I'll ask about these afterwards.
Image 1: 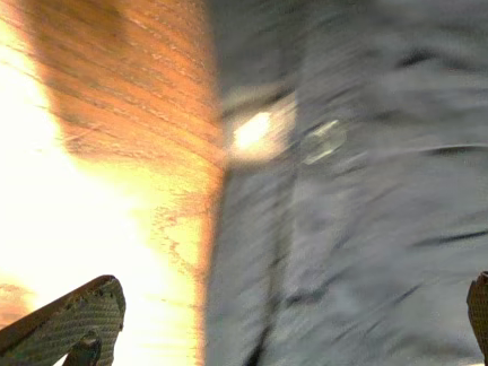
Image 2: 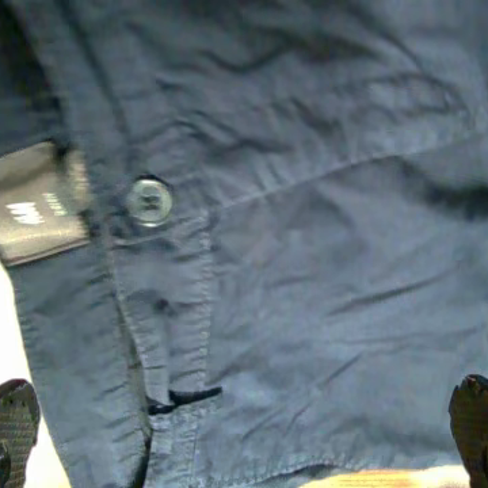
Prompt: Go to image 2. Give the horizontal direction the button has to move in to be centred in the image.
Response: Right

